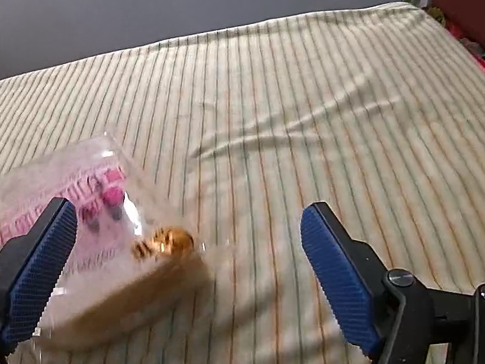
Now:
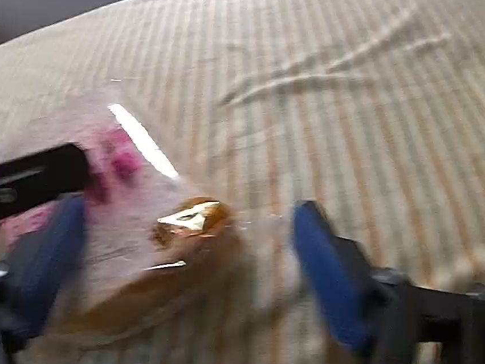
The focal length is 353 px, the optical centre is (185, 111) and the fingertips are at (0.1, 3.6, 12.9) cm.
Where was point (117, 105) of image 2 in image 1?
[105, 154]
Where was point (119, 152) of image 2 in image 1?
[104, 189]
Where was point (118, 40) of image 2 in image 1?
[103, 92]
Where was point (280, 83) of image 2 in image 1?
[244, 140]
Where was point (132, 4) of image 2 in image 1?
[116, 57]
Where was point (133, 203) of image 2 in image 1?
[116, 230]
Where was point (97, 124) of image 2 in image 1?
[88, 169]
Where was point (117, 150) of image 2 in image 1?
[103, 188]
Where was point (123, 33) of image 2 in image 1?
[107, 86]
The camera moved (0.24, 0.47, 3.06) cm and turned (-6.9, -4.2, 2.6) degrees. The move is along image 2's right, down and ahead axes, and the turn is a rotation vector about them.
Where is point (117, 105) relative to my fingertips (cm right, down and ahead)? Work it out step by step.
Match in image 1: (105, 154)
Lens distortion: small
Without the rotation = (105, 154) rotated by (6.9, 4.2, -2.6) degrees = (133, 114)
Shift in x = 133 - 117 = 16 px
Pixels from centre = 133 - 185 = -52 px
Depth = (focal length * move right - pixels from centre * move ahead) / shift = (353 * 0.24 - (-52) * 3.06) / 16 = (84.72 - (-159.12)) / 16 = 243.84 / 16 = 15.2 cm
Right of the camera = (x - centre x) * depth / focal length = (117 - 185) * 15.2 / 353 = -2.9 cm
Down from the camera = (y - centre y) * depth / focal length = (105 - 111) * 15.2 / 353 = -0.3 cm
Offset = (right, down, depth) - fingertips = (-2.9, -0.3, 15.2) - (0.1, 3.6, 12.9) = (-3.0, -3.9, 2.3) cm
Is that point where the fingertips would close? no
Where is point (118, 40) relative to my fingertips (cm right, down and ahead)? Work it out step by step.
Match in image 1: (103, 92)
Lens distortion: too large to triangulate
Depth: about 25.4 cm
Right of the camera: about -4.9 cm
Down from the camera: about -5.3 cm
Offset = (right, down, depth) - fingertips = (-4.9, -5.3, 25.4) - (0.1, 3.6, 12.9) = (-5.0, -8.9, 12.5) cm
Is that point where the fingertips would close? no
